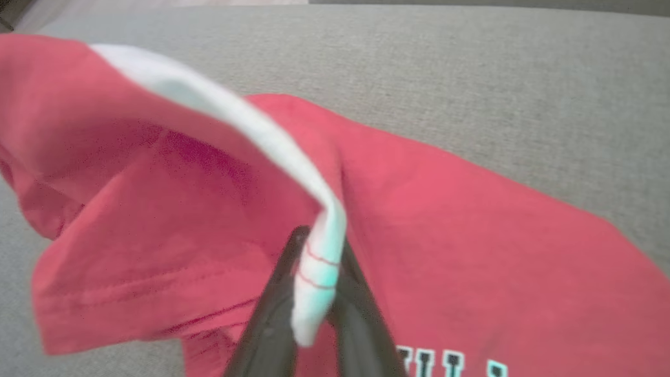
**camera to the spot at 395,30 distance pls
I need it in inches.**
8.5 inches, roughly.

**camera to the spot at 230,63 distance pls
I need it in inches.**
9.2 inches, roughly.

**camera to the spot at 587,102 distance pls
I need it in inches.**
6.1 inches, roughly.

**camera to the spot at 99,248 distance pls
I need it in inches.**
3.8 inches, roughly.

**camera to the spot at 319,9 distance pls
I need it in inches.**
10.0 inches, roughly.

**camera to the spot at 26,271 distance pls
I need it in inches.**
7.4 inches, roughly.

